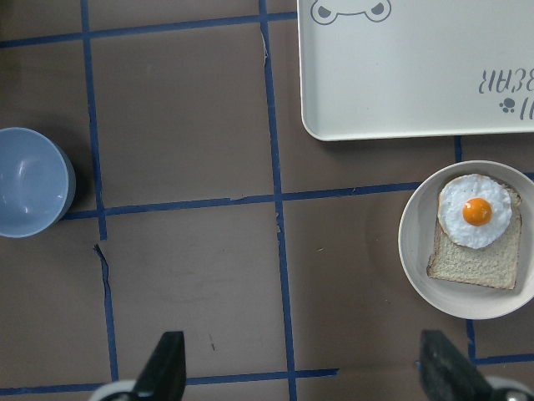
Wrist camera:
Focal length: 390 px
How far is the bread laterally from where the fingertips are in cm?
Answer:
26.5 right
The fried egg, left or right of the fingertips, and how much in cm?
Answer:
23.8 right
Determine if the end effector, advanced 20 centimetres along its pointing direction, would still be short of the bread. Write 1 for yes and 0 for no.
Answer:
1
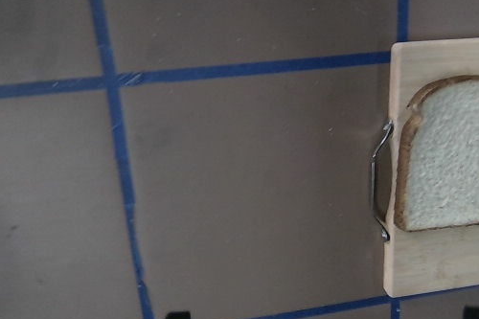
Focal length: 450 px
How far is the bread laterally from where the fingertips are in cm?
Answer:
13.0 right
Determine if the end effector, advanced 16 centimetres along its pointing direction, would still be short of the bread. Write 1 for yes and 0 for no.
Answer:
1
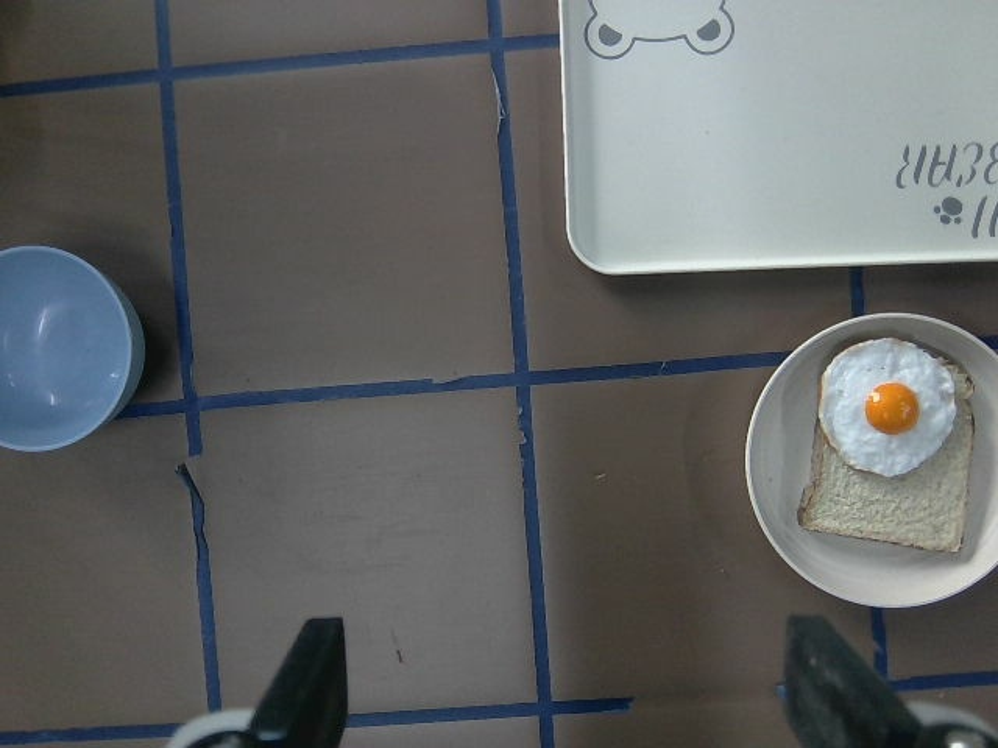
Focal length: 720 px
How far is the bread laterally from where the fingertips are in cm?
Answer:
26.7 right
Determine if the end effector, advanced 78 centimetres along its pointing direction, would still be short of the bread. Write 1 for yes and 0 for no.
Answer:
0
